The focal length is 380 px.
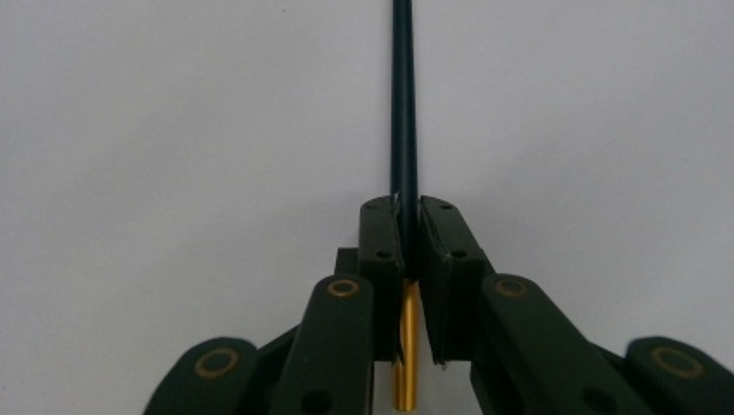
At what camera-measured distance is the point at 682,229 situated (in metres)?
0.111

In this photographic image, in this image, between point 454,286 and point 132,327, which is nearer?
point 454,286

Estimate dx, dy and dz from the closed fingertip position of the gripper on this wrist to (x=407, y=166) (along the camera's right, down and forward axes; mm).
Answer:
(2, -19, -5)

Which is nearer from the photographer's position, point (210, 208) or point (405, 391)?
point (405, 391)

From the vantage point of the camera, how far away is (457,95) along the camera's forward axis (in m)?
0.116

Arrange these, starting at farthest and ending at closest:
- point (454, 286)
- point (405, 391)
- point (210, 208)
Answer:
point (210, 208)
point (405, 391)
point (454, 286)

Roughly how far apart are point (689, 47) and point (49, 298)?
21.0 cm

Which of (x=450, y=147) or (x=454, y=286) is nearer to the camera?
(x=454, y=286)

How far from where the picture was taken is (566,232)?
0.111 metres

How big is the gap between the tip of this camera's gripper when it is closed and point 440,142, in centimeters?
3.0

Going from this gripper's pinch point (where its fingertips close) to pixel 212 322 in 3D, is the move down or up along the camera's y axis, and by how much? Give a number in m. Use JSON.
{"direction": "down", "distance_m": 0.026}

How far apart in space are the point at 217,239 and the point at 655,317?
0.131 m

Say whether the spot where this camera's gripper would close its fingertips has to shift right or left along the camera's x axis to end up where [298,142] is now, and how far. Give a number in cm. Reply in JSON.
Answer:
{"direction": "left", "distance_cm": 3.1}

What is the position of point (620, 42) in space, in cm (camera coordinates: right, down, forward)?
(8.0, -5.2, 11.8)

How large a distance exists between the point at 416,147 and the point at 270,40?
5.7 cm

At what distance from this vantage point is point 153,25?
0.392 feet

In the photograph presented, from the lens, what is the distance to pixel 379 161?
113 mm

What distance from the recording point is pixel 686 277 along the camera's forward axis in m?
0.110

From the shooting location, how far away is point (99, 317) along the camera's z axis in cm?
10.9

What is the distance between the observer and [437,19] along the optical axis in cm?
11.9

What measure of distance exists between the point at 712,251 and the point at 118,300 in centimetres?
17.6

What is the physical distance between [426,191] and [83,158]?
10.5 cm

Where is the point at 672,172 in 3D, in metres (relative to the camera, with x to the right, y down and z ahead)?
(0.093, -0.011, 0.113)

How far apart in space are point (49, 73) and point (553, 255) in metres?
0.166

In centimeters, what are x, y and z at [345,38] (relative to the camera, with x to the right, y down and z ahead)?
(-0.7, -5.3, 11.8)

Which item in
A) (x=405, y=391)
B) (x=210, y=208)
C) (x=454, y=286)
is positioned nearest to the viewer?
(x=454, y=286)

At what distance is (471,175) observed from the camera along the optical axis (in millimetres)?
114
